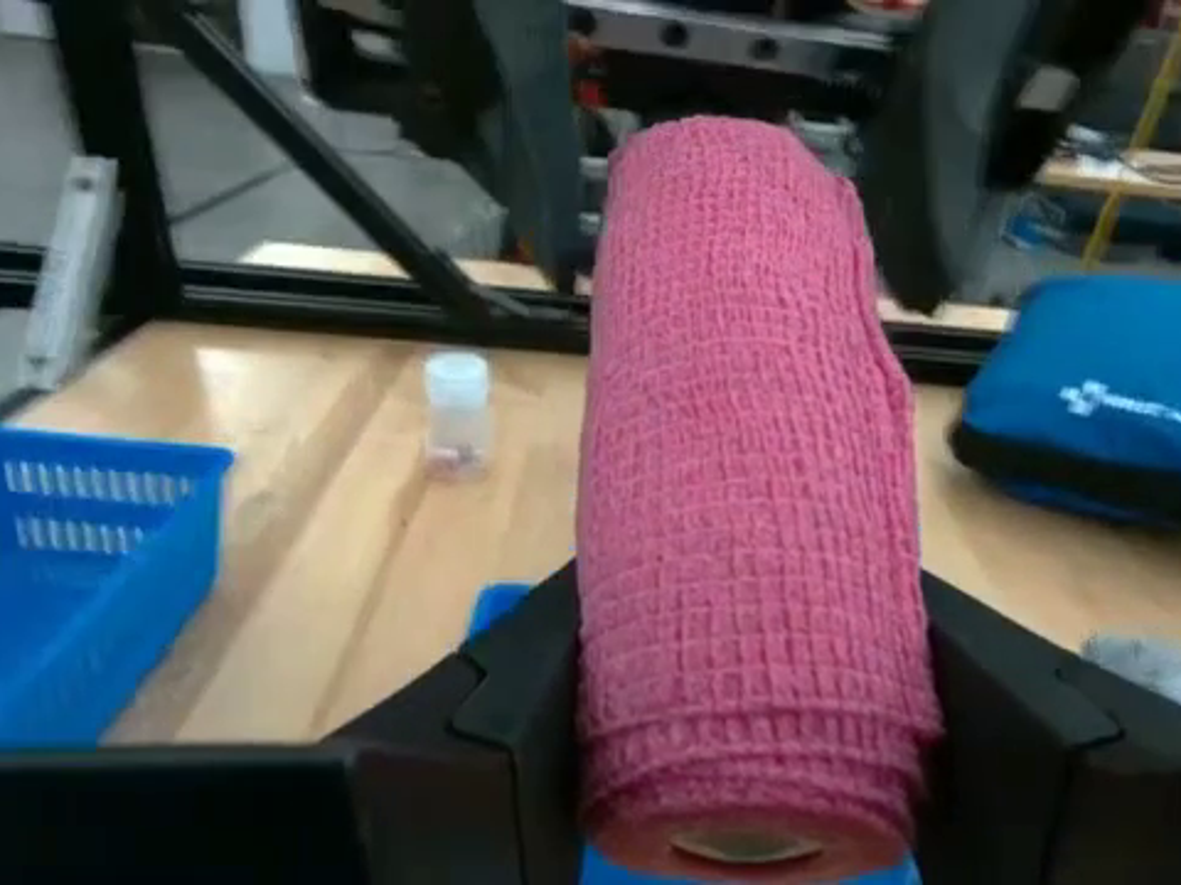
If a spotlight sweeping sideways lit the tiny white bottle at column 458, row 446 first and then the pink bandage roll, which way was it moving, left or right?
Right.
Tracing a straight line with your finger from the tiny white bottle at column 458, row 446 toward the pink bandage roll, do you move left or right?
Right.
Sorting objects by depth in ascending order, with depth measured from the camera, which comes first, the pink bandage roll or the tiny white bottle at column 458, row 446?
The pink bandage roll.
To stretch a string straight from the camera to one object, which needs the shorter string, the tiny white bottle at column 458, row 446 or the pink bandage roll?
The pink bandage roll.
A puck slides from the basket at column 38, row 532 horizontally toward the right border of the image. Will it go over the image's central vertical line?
Yes.
